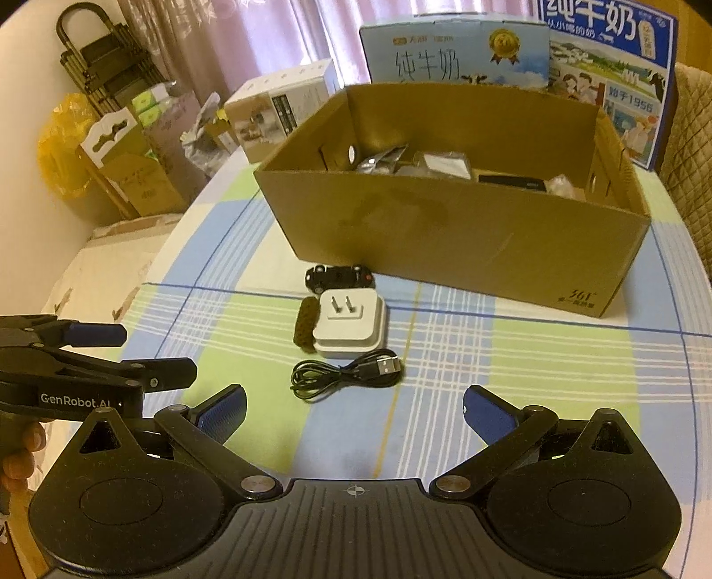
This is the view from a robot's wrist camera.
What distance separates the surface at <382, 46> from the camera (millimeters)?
The z-distance from the camera to the surface at <382, 46> is 352 mm.
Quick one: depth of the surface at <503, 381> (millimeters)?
The distance from the camera to the surface at <503, 381> comes out to 250 mm.
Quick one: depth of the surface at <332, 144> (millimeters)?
The estimated depth of the surface at <332, 144> from the camera is 369 mm.
